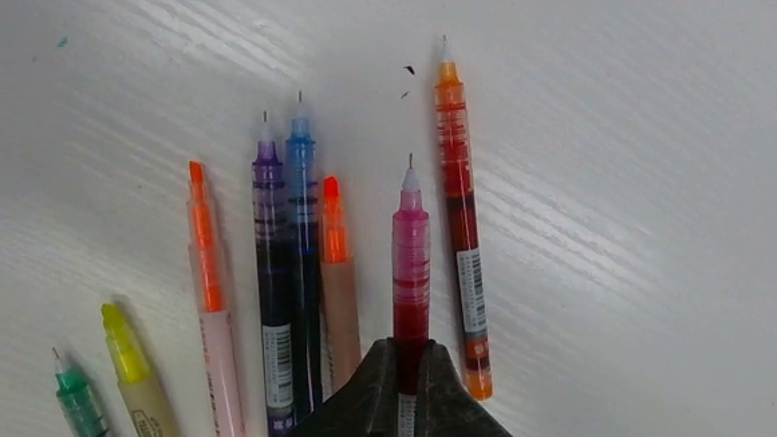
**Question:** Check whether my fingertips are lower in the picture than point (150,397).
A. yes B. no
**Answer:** B

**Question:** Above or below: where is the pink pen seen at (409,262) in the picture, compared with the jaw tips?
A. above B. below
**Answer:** A

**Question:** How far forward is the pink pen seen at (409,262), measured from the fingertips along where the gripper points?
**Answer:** 1.5 cm

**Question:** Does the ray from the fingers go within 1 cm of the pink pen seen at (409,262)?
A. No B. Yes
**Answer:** A

